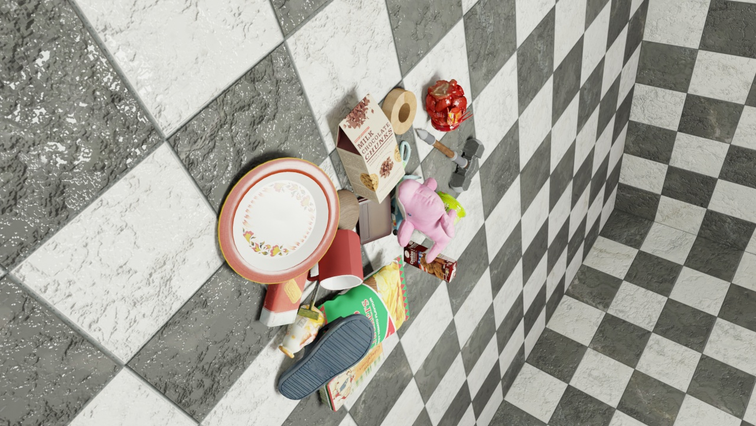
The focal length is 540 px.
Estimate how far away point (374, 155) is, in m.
1.037
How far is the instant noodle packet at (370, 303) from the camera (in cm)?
127.2
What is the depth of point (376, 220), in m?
1.201
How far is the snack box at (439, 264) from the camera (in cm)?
139.6
